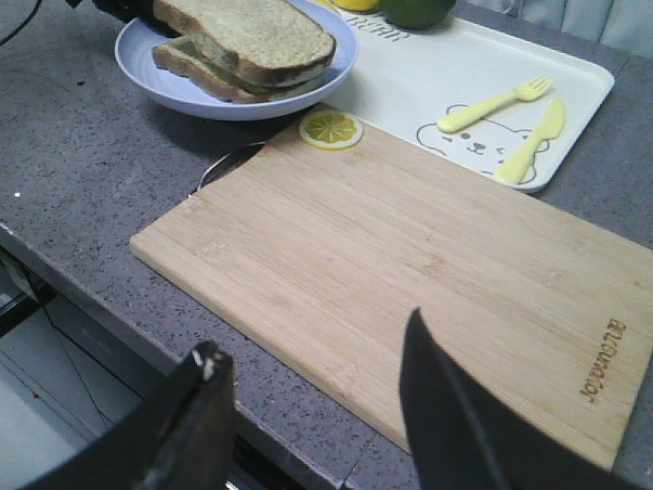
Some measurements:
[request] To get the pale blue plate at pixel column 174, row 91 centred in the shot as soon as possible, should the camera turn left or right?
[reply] Left
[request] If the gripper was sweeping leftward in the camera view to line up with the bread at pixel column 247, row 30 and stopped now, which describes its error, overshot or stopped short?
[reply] Stopped short
